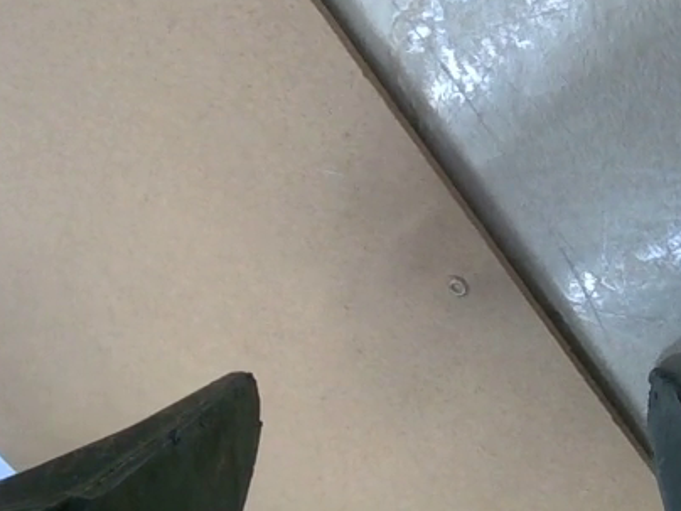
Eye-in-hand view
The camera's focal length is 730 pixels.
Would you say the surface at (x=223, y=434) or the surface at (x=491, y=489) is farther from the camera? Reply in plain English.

The surface at (x=491, y=489) is farther.

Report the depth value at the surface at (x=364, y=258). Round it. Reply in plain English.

It's roughly 18 cm from the lens.

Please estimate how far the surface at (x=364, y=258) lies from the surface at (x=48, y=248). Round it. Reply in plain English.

I'd say 13 cm.

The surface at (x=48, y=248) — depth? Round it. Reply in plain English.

Somewhere near 25 cm.

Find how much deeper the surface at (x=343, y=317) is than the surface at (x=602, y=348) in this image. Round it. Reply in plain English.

About 5 cm.

